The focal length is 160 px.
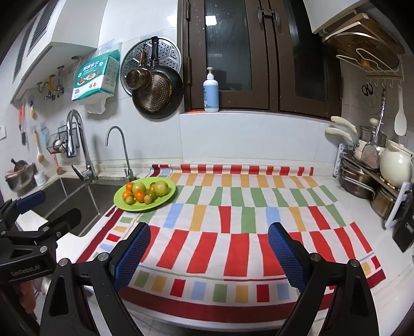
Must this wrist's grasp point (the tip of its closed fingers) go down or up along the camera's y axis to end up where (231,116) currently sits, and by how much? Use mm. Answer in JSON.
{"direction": "up", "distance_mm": 273}

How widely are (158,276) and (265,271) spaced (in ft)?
0.66

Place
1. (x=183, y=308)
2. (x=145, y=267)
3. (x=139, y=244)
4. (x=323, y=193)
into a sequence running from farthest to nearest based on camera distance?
(x=323, y=193)
(x=145, y=267)
(x=183, y=308)
(x=139, y=244)

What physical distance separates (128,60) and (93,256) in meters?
0.73

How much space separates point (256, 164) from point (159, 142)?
41.9 cm

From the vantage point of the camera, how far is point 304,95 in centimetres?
54.3

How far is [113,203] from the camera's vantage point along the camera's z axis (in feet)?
1.66

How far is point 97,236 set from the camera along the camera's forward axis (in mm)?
327

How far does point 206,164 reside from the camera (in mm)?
654

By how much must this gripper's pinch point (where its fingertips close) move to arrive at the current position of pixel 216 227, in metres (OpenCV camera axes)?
(0.016, 0.083, 0.249)

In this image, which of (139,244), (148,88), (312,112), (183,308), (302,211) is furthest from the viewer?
(312,112)

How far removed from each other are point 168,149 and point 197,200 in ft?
0.97

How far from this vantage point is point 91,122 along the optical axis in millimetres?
643

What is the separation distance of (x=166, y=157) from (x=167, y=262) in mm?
491

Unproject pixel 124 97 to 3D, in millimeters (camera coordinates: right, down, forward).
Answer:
(-383, -359, 576)

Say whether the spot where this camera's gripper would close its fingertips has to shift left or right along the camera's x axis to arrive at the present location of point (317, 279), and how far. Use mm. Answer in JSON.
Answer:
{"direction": "right", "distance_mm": 49}

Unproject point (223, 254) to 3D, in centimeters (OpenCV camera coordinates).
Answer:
(3.0, 15.7, 29.9)

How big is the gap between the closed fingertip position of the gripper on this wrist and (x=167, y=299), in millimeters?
200

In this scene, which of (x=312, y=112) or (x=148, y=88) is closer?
(x=148, y=88)

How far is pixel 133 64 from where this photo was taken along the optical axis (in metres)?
0.50

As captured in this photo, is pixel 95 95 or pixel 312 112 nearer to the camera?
pixel 95 95

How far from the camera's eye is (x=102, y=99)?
52.2 centimetres

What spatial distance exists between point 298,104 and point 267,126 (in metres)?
0.20

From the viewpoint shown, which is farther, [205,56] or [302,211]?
[205,56]

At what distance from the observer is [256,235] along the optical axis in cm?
34.4

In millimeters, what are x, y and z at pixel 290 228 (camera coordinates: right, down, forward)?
(203, 127, 349)

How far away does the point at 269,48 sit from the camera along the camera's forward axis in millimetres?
474
